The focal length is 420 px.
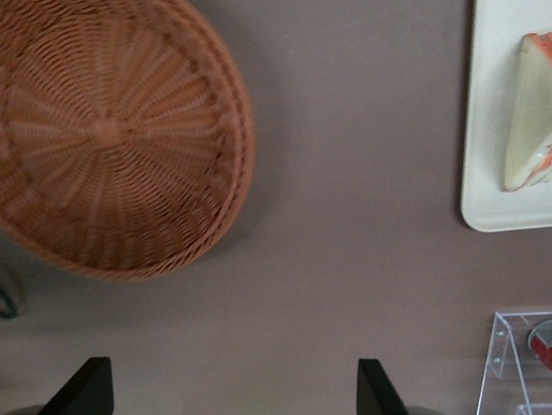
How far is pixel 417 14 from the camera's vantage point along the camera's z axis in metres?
0.399

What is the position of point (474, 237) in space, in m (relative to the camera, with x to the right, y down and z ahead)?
(0.225, 0.034, 0.475)

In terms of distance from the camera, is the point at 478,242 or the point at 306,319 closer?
the point at 478,242

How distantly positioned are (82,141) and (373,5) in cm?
31.6

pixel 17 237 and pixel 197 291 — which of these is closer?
pixel 17 237

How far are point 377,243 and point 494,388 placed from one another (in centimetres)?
27.8

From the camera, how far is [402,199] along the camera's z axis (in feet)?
1.511

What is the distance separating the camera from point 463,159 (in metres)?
0.444

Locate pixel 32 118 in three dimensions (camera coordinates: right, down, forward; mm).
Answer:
(-247, -90, 422)

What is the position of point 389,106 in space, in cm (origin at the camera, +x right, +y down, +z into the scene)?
(11.4, -10.1, 42.7)

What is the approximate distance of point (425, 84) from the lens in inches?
16.52

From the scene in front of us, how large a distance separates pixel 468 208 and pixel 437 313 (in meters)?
0.141

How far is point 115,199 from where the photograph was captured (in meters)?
0.452

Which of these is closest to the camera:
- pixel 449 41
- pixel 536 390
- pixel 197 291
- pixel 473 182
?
pixel 449 41

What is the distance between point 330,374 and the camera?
1.786 ft

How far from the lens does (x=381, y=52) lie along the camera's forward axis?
1.346ft

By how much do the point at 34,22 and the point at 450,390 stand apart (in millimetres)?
639

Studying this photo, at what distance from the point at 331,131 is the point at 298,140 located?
35mm

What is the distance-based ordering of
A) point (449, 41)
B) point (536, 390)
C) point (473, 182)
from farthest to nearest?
point (536, 390) → point (473, 182) → point (449, 41)

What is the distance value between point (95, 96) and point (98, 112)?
1.6 cm

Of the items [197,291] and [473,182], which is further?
[197,291]

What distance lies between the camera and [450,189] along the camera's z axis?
0.456m

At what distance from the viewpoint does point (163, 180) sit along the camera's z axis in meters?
0.445
